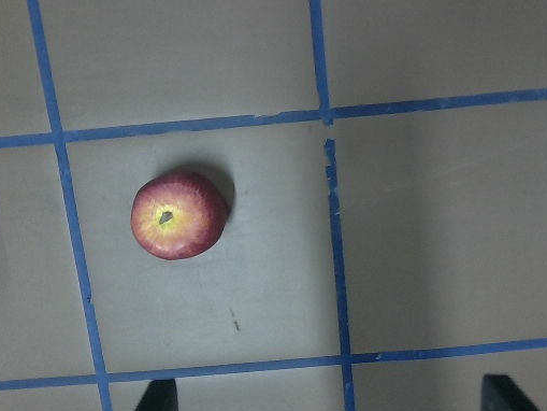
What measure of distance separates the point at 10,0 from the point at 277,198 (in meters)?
0.279

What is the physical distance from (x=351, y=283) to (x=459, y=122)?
17.3 cm

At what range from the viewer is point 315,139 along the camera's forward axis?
1.434ft

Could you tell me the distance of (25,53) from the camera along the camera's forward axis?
0.432 meters

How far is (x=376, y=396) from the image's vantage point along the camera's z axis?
0.488 meters

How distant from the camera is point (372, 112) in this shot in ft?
1.410

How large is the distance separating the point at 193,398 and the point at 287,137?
274 mm

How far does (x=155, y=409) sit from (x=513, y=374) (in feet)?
1.485

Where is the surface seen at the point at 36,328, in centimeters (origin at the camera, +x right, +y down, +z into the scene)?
(-22.9, 11.9, 48.7)

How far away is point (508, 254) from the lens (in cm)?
45.1

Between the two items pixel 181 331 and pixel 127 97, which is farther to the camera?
pixel 181 331

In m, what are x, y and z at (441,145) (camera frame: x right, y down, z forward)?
(0.147, -0.052, 0.433)

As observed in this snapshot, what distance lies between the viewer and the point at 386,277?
46.1 cm

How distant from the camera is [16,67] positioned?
434 mm

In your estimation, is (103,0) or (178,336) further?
(178,336)

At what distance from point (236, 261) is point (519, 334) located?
27.8cm

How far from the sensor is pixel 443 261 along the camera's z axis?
456 mm

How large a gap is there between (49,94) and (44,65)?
2.4 centimetres

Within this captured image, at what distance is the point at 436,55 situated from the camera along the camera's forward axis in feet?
1.368

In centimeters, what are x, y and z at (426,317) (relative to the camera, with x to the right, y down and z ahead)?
(14.5, 10.7, 46.8)

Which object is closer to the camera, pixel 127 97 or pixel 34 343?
pixel 127 97
